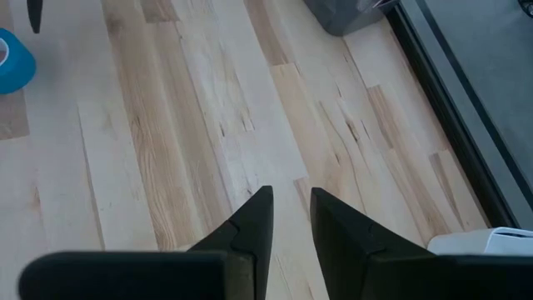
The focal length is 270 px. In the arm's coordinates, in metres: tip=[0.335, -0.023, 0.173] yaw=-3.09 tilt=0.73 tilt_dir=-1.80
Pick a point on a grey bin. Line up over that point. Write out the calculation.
Grey bin: pixel (343, 16)
Where the gripper would land: (234, 227)
Error right in the image: about 0.128 m
Error up in the image: about 0.266 m
Image right, in the arm's axes = (cos(yaw), sin(yaw)) = (cos(-3.09), sin(-3.09)) = (-0.999, -0.052)
Image up, in the arm's axes = (-sin(yaw), cos(yaw)) = (0.052, -0.999)
Move = error right * image right + error up * image up = 0.128 * (-0.999, -0.052) + 0.266 * (0.052, -0.999) = (-0.114, -0.272) m
Target = tip + move = (0.335, -0.023) + (-0.114, -0.272) = (0.221, -0.295) m
Distance to move = sqrt((-0.114)^2 + (-0.272)^2) = 0.295 m
Lined up before moving (within 0.02 m)? 0.295 >= 0.02, so no
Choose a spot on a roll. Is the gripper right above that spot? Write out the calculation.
Roll: pixel (17, 62)
Where the gripper would land: (234, 227)
Error right in the image: about -0.217 m
Error up in the image: about 0.147 m
Image right, in the arm's axes = (cos(yaw), sin(yaw)) = (cos(-3.09), sin(-3.09)) = (-0.999, -0.052)
Image up, in the arm's axes = (-sin(yaw), cos(yaw)) = (0.052, -0.999)
Move = error right * image right + error up * image up = -0.217 * (-0.999, -0.052) + 0.147 * (0.052, -0.999) = (0.224, -0.136) m
Target = tip + move = (0.335, -0.023) + (0.224, -0.136) = (0.559, -0.159) m
Distance to move = sqrt(0.224^2 + (-0.136)^2) = 0.262 m
Lined up (within 0.02 m)? 0.262 >= 0.02, so no
